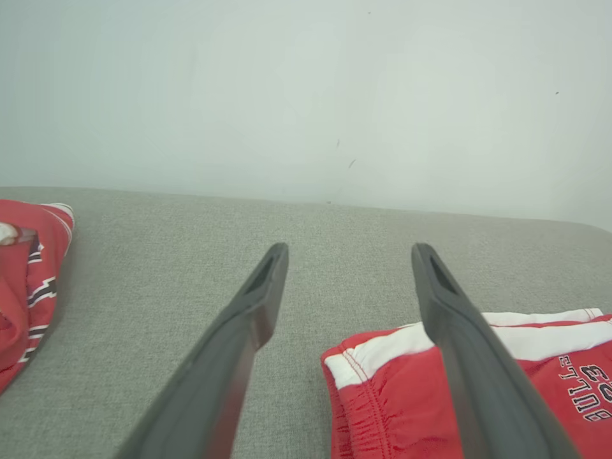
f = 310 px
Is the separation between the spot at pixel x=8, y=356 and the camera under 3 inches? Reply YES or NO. NO
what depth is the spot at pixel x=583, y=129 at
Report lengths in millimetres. The camera is 582 millimetres from the spot at pixel x=583, y=129.
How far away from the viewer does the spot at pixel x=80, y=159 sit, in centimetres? 51.6 centimetres, roughly.
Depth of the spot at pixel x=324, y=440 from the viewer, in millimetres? 187 millimetres or so.
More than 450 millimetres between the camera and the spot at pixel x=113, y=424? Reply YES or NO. NO
